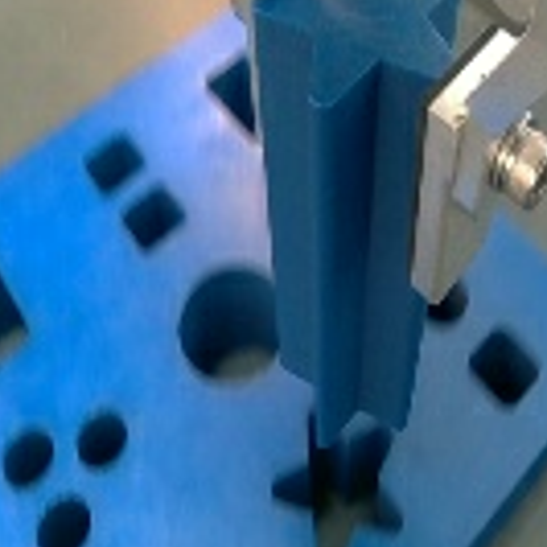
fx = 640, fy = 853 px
**Need depth of the spot at <265, 22> from the camera. Report lengths in centimeters. Tell me briefly.**
Its depth is about 12.9 cm.

**Tell me if the spot at <146, 96> is beyond 24 cm from the camera. Return a boolean.**
True

**Work out how far the spot at <14, 113> is from the camera's viewpoint. Report lengths in centimeters. Tell me briefly.**
Approximately 40.4 cm.

